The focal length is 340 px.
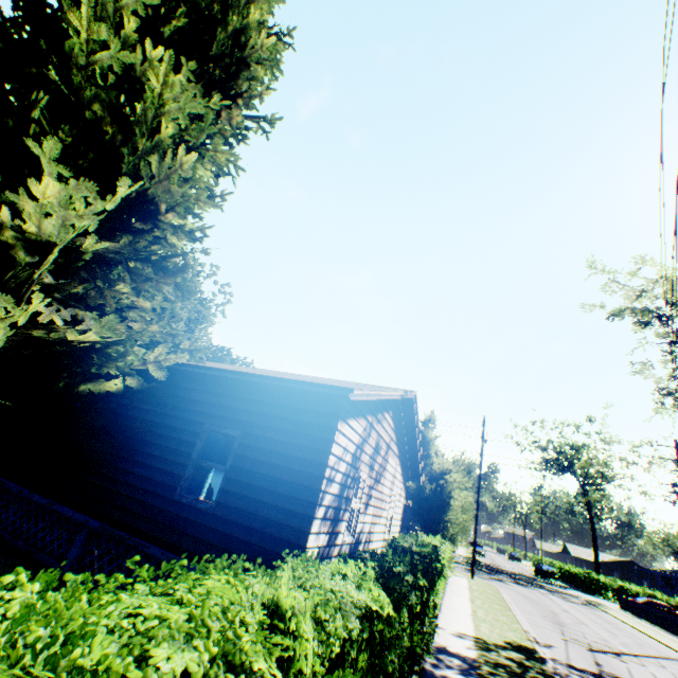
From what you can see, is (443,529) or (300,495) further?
(443,529)

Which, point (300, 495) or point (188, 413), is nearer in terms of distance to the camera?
point (300, 495)

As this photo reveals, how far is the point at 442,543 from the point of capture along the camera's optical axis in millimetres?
13562

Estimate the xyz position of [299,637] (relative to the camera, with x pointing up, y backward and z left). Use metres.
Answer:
(-2.63, -2.99, 0.35)

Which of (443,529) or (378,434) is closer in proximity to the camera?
(378,434)

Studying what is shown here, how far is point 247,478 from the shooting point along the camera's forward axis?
680 cm

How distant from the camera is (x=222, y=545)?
6.33 m

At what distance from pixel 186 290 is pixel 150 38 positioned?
6.84 meters

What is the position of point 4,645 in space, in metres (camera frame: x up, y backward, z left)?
(-1.27, -1.41, 1.39)

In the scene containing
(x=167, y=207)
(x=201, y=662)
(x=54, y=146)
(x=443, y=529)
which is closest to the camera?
(x=201, y=662)

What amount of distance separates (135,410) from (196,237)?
5141 mm

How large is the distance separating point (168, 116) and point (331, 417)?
694cm

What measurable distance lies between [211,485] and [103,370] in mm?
14108

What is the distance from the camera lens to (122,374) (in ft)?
19.7

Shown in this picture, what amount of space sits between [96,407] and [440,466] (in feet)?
61.1

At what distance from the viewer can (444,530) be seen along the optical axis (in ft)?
60.4

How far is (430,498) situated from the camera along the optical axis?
61.3 feet

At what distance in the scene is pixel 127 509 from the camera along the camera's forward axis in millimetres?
7285

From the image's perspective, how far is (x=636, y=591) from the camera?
134ft

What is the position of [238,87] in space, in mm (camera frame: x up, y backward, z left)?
(7462, -10055, 2969)

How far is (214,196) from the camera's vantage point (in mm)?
10734

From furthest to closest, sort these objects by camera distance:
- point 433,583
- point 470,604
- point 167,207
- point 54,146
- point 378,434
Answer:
1. point 470,604
2. point 378,434
3. point 167,207
4. point 433,583
5. point 54,146

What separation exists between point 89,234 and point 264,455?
6141 millimetres
